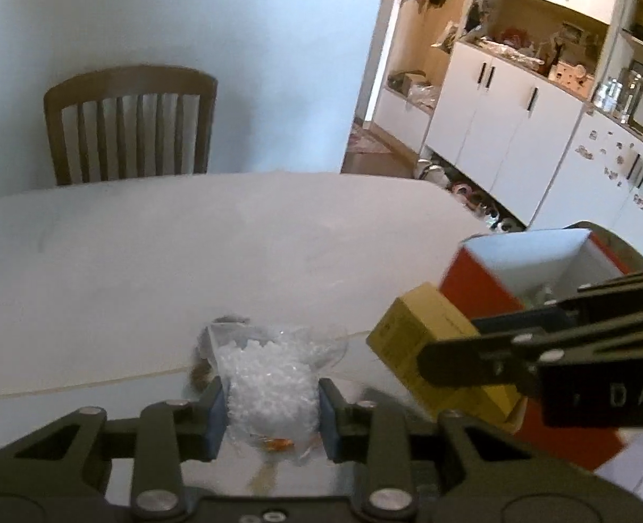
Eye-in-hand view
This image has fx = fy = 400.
Give me the depth of pixel (340, 417). Use millimetres. Leave out the unit.
Answer:
104
Between pixel (87, 438) and pixel (19, 419), how much farther out is the latter (millimetres)? Leave out the unit.
Answer:
109
what is distance of pixel (55, 236) to the camera
Use millimetres. Leave out the unit.
Answer:
313
Camera-to-pixel (565, 283) range (millimetres)? Leave out the unit.
Answer:
425
How far apart are pixel (565, 283) and pixel (87, 438) in real space, point to point (millimetres)? Leave out the unit.
Answer:
503
What's the camera's distance to pixel (140, 318) (millimetres)? Leave out the unit.
Answer:
286
How far off is pixel (125, 298) from whoever took this picture (millimetres)? Leave out the unit.
Answer:
294
